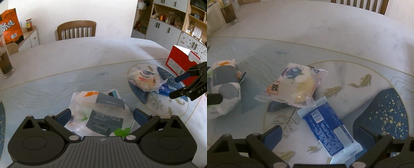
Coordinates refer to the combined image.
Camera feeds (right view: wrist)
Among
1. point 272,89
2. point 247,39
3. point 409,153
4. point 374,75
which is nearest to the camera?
point 409,153

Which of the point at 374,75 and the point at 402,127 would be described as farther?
the point at 374,75

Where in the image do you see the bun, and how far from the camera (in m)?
(294, 86), 0.160 m

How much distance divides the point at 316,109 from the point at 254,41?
25.3 centimetres

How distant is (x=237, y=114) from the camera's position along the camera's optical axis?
7.84 inches

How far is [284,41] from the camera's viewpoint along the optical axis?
302 mm

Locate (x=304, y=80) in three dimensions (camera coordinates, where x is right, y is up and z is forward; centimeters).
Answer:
(-0.8, 0.4, 16.6)

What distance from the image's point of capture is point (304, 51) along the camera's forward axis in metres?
0.275

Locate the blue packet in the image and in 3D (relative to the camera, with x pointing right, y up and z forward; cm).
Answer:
(330, 131), at (2.4, -5.9, 15.9)

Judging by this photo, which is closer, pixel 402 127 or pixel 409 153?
pixel 409 153

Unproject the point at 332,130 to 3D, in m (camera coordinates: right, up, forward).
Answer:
(0.027, -0.058, 0.160)

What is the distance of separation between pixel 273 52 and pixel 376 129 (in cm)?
24.9

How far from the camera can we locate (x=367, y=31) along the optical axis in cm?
31.2

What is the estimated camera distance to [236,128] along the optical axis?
184mm

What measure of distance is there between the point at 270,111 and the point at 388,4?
3.369ft

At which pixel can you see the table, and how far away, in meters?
(341,32), 0.309 meters

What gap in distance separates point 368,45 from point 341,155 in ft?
0.795

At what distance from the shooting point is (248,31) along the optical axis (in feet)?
1.180

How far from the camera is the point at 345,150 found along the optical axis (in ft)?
0.469

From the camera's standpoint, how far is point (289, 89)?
0.159 m
